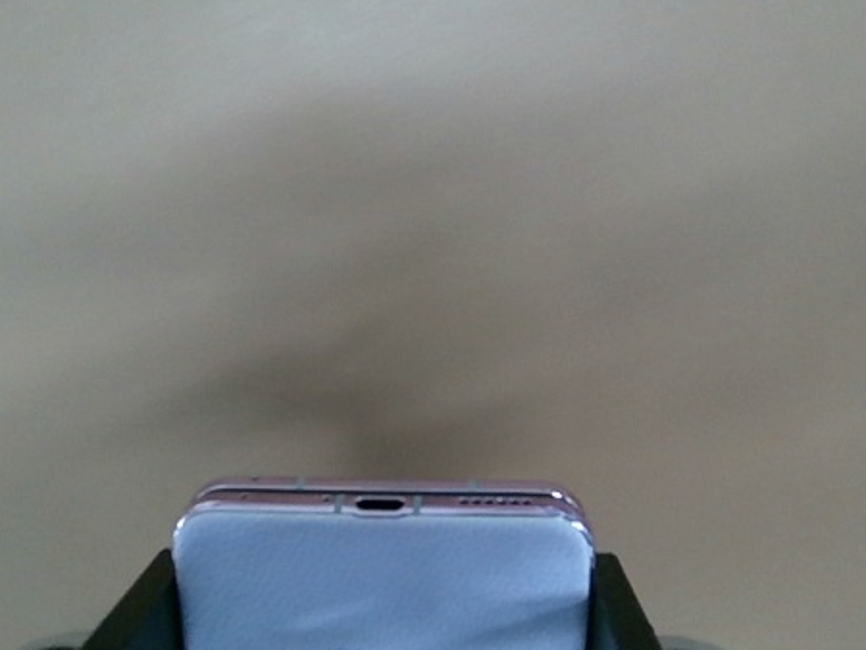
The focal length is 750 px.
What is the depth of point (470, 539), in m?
0.129
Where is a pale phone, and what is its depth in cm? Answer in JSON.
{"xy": [362, 614], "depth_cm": 13.2}
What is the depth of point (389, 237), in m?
0.262
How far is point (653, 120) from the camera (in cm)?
25.9
